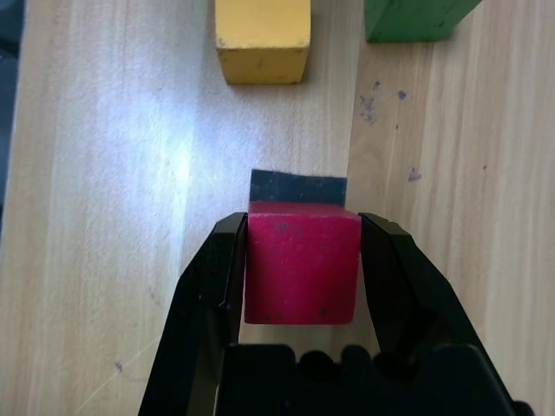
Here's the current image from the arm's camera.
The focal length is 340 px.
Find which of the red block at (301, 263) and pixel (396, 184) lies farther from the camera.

Pixel (396, 184).

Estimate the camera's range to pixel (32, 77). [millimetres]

182 millimetres.

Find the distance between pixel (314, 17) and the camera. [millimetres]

186 millimetres.

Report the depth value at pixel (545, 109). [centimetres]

18.8 centimetres.

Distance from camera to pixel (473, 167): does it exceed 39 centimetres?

Nope.

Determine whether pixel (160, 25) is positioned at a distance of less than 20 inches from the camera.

Yep.

